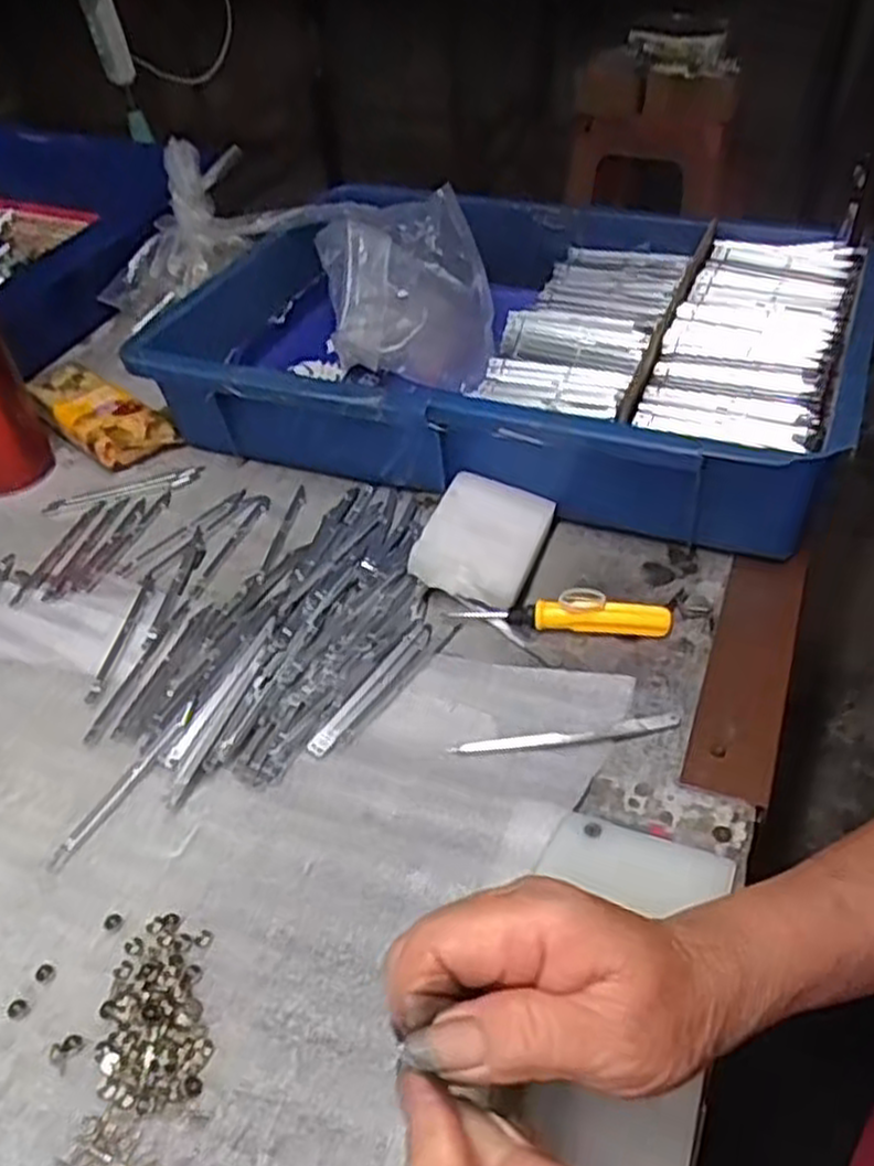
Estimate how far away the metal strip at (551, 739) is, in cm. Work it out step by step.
Endpoints: (456, 753), (680, 722)
Actual span ≈ 10.6 cm
Span in pixels = √((680 − 456)² + (753 − 722)²) = 226 px
Focal length ≈ 870 px
Distance = focal length × actual span ÷ span in pixels = 870 × 10.6 ÷ 226 = 40.8 cm
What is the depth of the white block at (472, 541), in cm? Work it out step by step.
Endpoints: (501, 482), (456, 598)
Actual span ≈ 7.0 cm
Span in pixels = √((501 − 456)² + (598 − 482)²) = 124 px
Distance = focal length × actual span ÷ span in pixels = 870 × 7.0 ÷ 124 = 49.1 cm
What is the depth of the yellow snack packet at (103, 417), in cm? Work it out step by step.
Endpoints: (36, 379), (157, 453)
Actual span ≈ 9.7 cm
Span in pixels = √((157 − 36)² + (453 − 379)²) = 142 px
Distance = focal length × actual span ÷ span in pixels = 870 × 9.7 ÷ 142 = 59.4 cm
